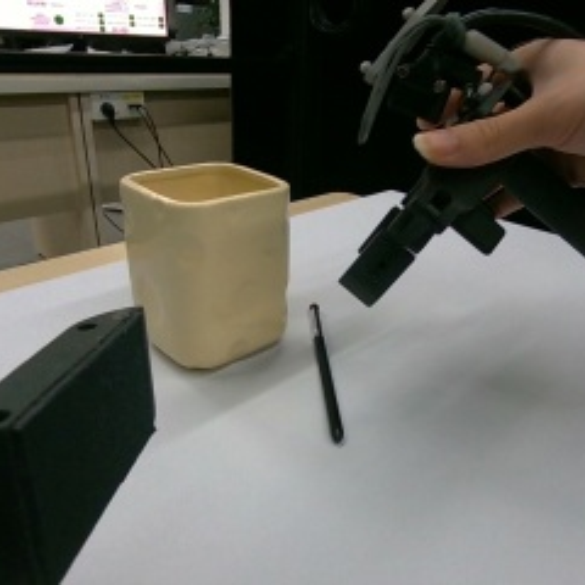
The real-world width of the cup near (205, 262) is close to 10 cm.
Seen from the camera, the cup near (205, 262) lies at a depth of 29 cm.
In camera coordinates, the brush near (325, 386) has a depth of 32 cm.
The real-world distance between the cup near (205, 262) and the brush near (325, 386) is approximately 10 cm.
